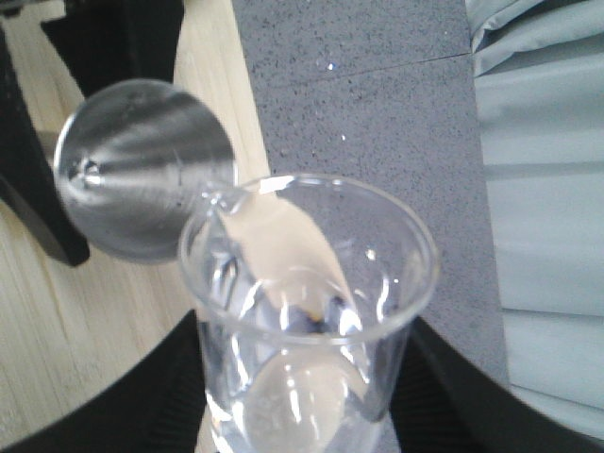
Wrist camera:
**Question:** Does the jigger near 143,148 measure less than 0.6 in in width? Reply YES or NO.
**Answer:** NO

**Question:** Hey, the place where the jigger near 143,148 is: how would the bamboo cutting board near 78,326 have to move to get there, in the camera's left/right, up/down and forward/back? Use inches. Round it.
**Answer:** right by 3 in, up by 3 in and back by 5 in

